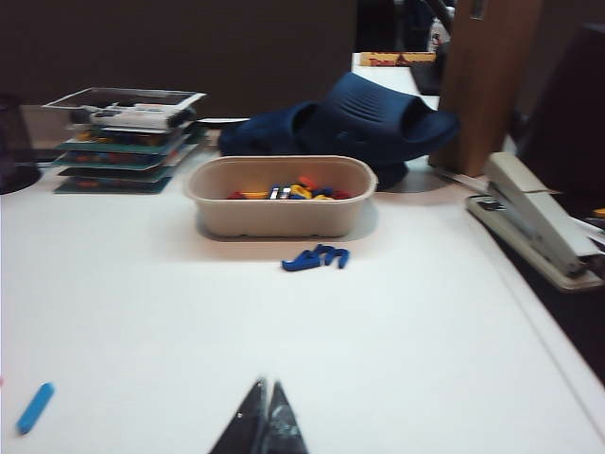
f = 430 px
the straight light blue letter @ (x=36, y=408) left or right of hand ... left
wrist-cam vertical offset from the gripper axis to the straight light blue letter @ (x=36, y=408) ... 14.4 cm down
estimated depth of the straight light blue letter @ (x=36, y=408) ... 25.5 cm
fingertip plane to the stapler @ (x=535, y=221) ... 26.8 cm
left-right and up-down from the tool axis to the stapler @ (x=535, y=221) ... 20.4 cm right, then 11.4 cm down
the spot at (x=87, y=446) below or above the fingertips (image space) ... below
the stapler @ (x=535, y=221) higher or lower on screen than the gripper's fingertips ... higher
